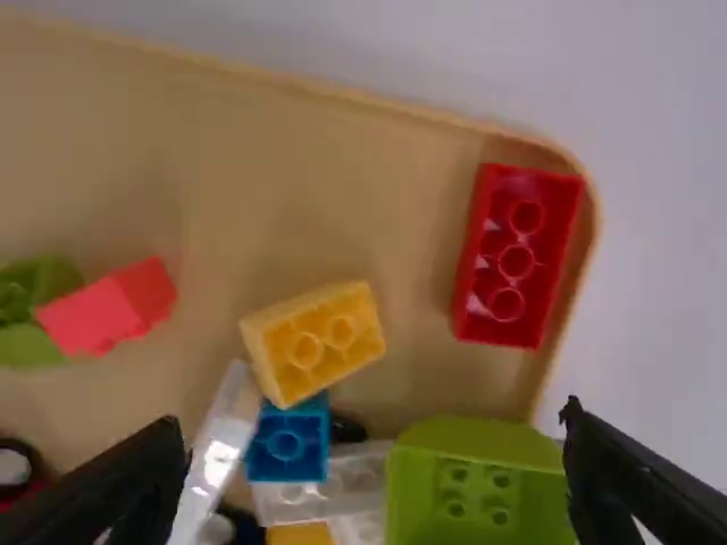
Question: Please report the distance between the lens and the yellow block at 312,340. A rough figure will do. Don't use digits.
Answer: Seventeen centimetres.

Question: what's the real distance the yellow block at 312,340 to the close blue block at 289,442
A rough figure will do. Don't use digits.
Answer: Four centimetres.

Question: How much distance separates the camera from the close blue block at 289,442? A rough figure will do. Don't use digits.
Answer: Seventeen centimetres.

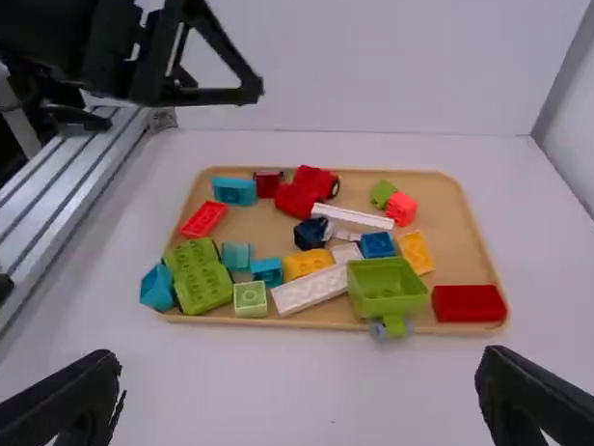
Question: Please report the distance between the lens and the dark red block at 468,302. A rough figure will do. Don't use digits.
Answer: Thirty-eight centimetres.

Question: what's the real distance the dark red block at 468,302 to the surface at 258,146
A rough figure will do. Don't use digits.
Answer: Forty-one centimetres.

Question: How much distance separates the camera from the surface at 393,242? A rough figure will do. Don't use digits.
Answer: Forty-four centimetres.

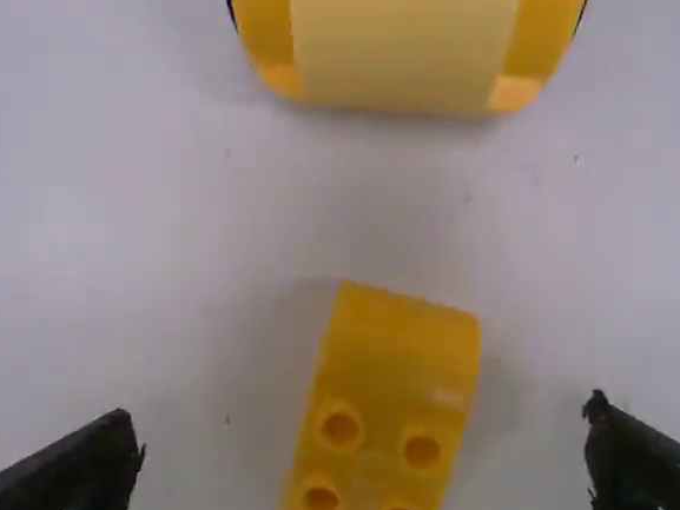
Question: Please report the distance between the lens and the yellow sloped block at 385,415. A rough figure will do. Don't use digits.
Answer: Eight centimetres.

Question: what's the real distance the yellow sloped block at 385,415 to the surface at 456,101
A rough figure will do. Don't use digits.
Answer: Six centimetres.

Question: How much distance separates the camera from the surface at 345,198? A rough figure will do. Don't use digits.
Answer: Eleven centimetres.

